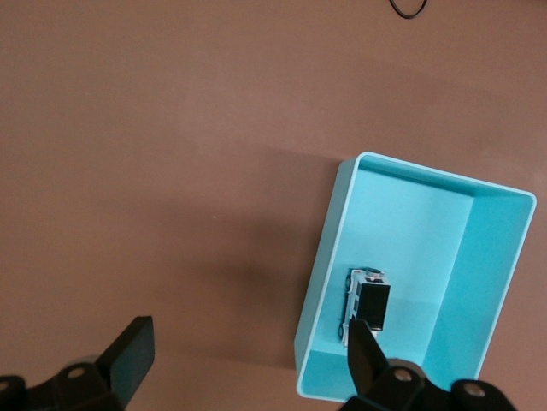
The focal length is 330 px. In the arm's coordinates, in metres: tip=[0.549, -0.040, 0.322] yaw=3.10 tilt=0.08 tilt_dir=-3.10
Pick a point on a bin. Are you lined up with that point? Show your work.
Bin: at (492, 257)
Where the gripper would land: (249, 223)
Offset right in the image ≈ 0.334 m
Offset up in the image ≈ -0.045 m
Image right, in the arm's axes = (cos(yaw), sin(yaw)) = (cos(3.10), sin(3.10)) = (-0.999, 0.042)
Image up, in the arm's axes = (-sin(yaw), cos(yaw)) = (-0.042, -0.999)
Move = offset right × image right + offset up × image up = 0.334 × (-0.999, 0.042) + (-0.045) × (-0.042, -0.999) = (-0.332, 0.059) m
New position = tip + move = (0.549, -0.040) + (-0.332, 0.059) = (0.217, 0.019) m
Length of the move = √((-0.332)² + 0.059²) = 0.337 m
Lined up (within 0.02 m)? 0.337 ≥ 0.02, so no
